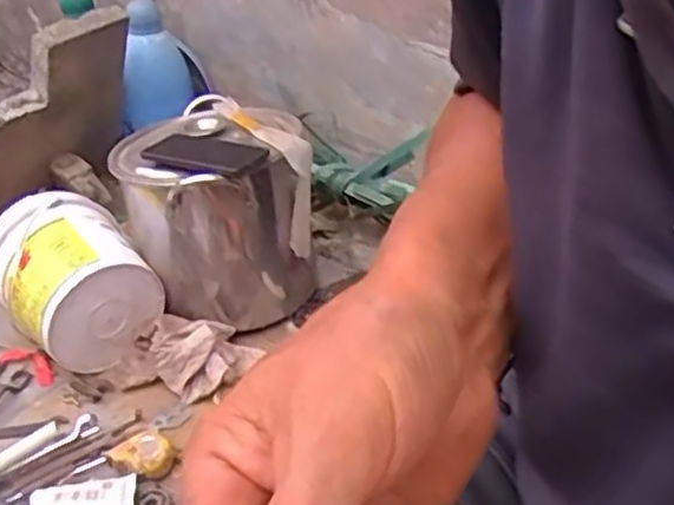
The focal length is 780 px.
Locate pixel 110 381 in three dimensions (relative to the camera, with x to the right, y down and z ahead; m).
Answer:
(-0.313, 0.179, 1.066)

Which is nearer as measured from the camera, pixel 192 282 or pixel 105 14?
pixel 192 282

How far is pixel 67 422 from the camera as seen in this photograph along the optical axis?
1.00 m

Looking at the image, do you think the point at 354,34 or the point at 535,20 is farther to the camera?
the point at 354,34

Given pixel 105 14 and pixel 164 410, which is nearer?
pixel 164 410

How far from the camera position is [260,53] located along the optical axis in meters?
1.44

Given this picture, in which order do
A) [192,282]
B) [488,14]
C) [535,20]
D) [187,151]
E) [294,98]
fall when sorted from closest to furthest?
[535,20]
[488,14]
[187,151]
[192,282]
[294,98]

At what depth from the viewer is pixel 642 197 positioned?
7.43 inches

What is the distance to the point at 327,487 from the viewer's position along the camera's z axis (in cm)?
18.4

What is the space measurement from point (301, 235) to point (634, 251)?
905mm

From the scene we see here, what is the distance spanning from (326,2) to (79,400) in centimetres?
72.1

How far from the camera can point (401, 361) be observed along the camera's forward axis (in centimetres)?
20.7

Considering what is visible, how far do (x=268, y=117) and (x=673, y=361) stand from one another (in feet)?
3.29

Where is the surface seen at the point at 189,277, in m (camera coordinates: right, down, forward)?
(-0.216, 0.037, 1.133)

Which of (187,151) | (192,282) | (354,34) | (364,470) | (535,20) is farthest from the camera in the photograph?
(354,34)

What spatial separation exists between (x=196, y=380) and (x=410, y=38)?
2.013 ft

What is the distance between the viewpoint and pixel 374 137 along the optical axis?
4.621ft

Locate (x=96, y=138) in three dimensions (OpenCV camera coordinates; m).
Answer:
(-0.460, -0.218, 1.473)

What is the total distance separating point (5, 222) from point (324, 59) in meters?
0.58

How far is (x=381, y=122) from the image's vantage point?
4.610ft

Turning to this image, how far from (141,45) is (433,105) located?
1.804ft

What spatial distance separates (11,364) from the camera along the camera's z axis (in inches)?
43.73

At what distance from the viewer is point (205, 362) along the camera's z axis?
103.2 cm
